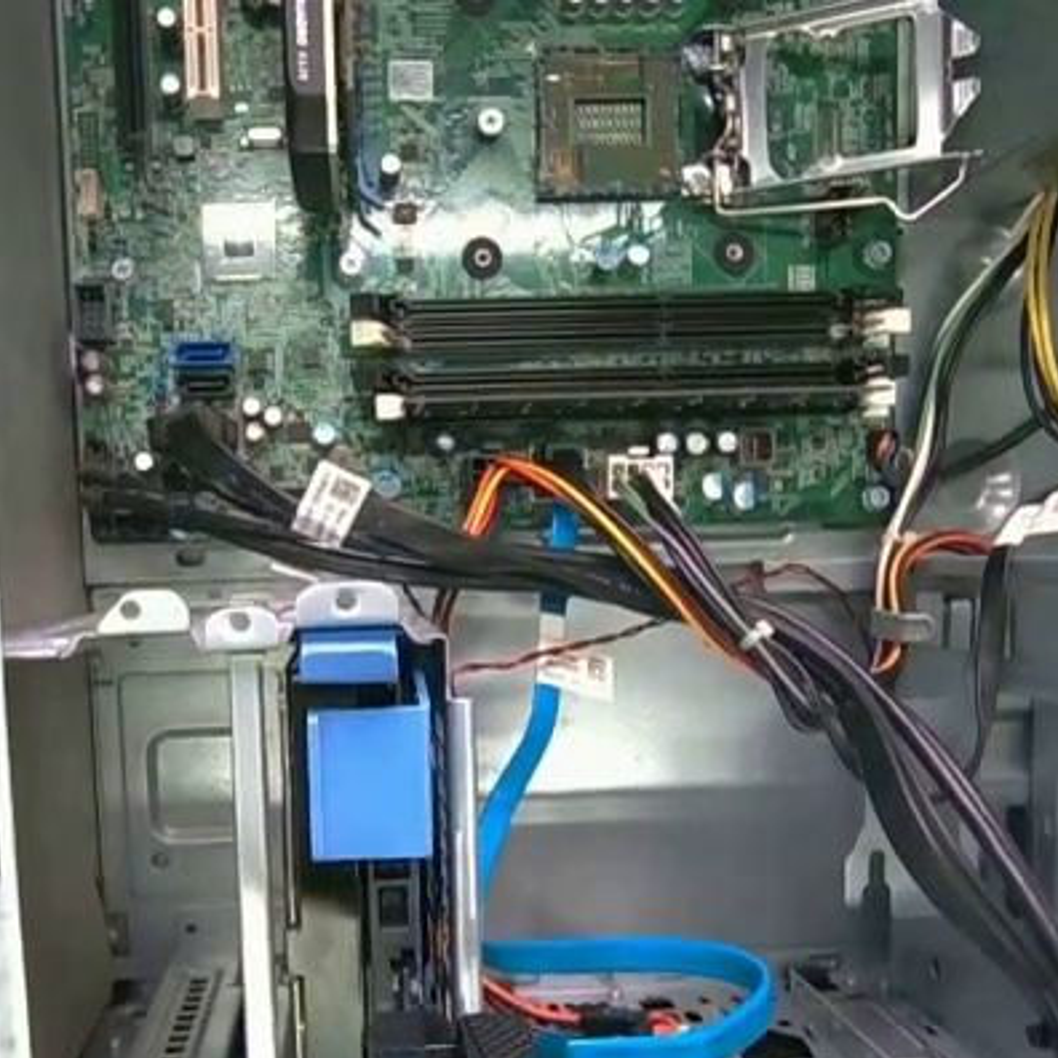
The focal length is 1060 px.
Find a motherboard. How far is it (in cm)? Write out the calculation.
Pixel: (410, 233)
Opposite edges: (70, 264), (896, 264)
Size in pixels = 896 - 70 = 826 px
Actual size: about 24.6 cm
Distance = focal length * actual size / size in pixels = 1060 * 24.6 / 826 = 31.6 cm
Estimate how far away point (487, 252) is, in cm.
31.1
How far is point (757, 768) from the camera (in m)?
0.348
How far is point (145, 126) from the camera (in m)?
0.300
